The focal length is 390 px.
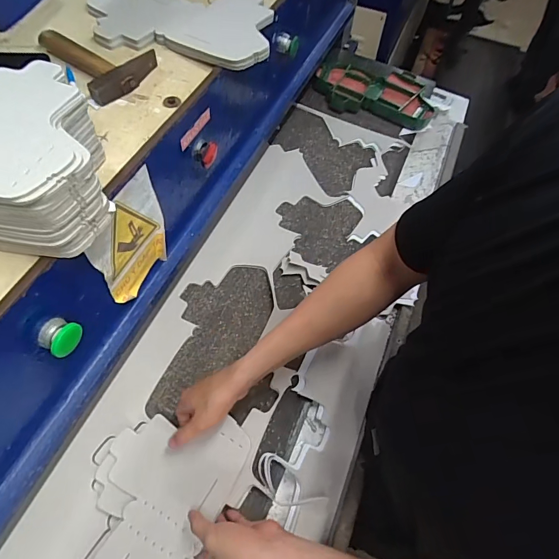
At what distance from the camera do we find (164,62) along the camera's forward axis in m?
0.563

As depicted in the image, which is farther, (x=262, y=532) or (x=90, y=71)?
(x=90, y=71)

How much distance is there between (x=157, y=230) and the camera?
551 millimetres

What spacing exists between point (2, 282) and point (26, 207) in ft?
0.315

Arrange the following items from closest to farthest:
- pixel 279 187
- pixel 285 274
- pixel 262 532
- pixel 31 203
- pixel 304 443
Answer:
pixel 31 203 < pixel 262 532 < pixel 304 443 < pixel 285 274 < pixel 279 187

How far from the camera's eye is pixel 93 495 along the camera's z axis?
542mm

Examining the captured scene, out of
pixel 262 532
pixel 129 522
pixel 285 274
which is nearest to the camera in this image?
pixel 262 532

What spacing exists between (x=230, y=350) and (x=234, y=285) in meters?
0.126

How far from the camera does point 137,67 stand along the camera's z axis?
52.7 cm

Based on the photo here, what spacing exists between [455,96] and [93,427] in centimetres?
118.0

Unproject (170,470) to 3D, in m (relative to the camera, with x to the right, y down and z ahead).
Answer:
(-0.153, 0.268, 0.543)

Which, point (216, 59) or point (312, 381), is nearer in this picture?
point (216, 59)

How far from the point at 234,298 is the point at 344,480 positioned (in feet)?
1.141

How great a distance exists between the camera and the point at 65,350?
1.384ft

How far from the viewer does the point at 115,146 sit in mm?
477

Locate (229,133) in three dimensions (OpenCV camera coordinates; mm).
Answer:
(-95, -273, 726)

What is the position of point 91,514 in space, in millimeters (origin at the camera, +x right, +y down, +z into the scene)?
(-258, 323, 531)

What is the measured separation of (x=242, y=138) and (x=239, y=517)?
0.636 m

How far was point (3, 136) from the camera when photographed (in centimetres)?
34.7

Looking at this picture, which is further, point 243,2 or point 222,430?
point 243,2

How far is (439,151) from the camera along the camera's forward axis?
990 millimetres

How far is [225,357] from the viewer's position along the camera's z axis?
0.654m

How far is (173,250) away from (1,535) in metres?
0.410
